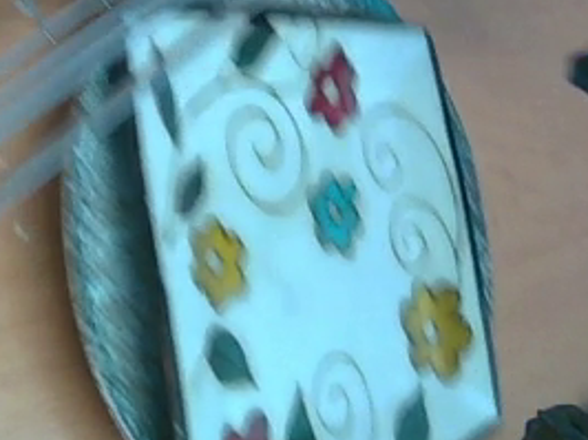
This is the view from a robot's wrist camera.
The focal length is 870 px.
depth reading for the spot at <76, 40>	32.5 cm
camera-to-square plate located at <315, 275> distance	38.4 cm
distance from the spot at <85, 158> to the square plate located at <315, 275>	12.4 cm
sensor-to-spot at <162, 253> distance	30.7 cm
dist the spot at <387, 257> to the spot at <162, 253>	14.8 cm
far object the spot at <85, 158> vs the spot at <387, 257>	The spot at <387, 257>
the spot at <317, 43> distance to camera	39.2 cm
